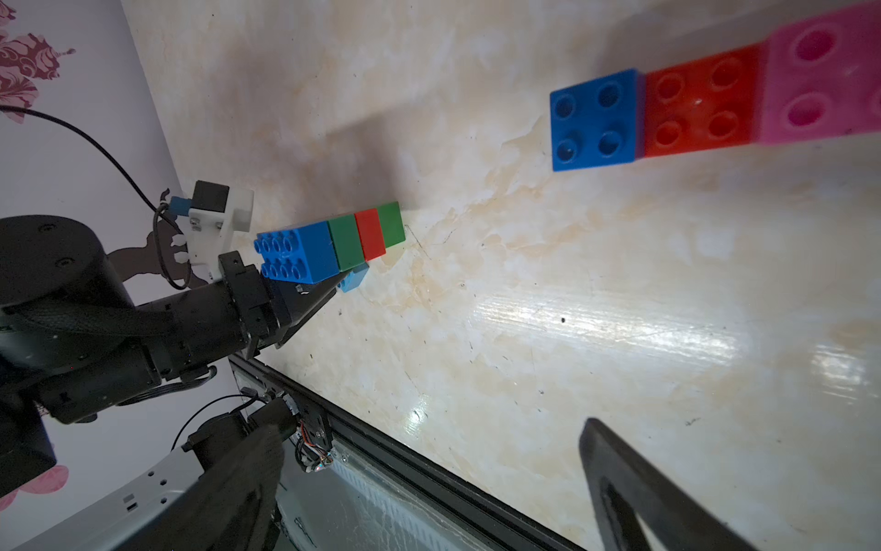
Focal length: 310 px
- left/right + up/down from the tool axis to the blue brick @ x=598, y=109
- Right: 66mm / up: 85mm.
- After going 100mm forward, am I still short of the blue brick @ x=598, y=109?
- No.
